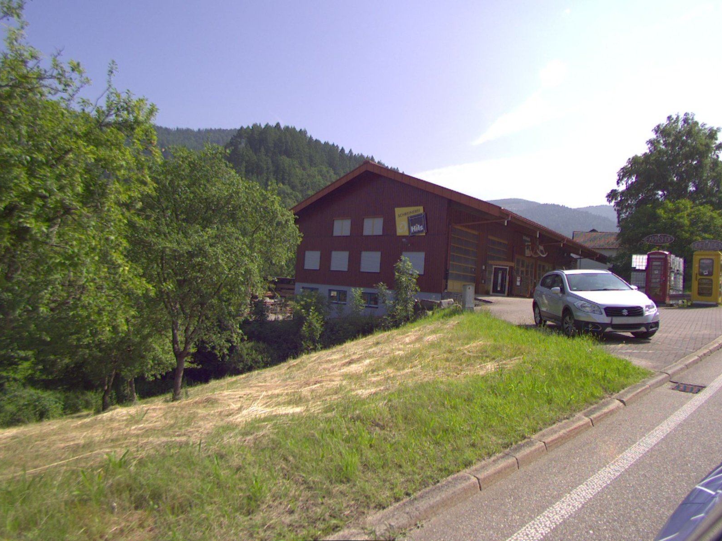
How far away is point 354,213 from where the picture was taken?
34.8 meters

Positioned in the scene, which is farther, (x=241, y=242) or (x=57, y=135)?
(x=241, y=242)

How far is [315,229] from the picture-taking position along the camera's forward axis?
37395mm

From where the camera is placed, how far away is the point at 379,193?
33.3m

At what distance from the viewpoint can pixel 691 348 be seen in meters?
8.69

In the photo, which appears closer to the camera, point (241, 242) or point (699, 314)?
point (241, 242)

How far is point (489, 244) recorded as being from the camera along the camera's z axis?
116 feet

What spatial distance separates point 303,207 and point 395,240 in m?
9.61

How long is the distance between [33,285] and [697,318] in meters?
17.9

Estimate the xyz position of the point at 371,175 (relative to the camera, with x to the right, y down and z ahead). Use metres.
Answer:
(0.74, -6.95, 33.91)

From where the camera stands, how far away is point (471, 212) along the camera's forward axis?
94.4 feet

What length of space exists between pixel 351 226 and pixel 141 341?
2202 centimetres

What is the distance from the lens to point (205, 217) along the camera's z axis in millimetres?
11344

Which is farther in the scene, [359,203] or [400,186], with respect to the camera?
[359,203]

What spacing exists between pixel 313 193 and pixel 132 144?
1203 inches

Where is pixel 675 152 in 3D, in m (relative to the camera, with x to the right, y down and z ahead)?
(34.95, -12.64, 50.66)

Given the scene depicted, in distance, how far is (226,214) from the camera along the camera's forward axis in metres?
12.2

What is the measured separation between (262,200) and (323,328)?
14734 millimetres

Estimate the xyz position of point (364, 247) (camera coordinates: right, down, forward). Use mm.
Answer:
(261, -1663, 33864)

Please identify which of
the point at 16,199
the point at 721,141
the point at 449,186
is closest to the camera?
the point at 16,199

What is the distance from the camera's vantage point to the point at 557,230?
34.7 meters

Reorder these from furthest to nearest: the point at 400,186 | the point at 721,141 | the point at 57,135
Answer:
the point at 721,141 → the point at 400,186 → the point at 57,135

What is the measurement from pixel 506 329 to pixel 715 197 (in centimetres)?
5341
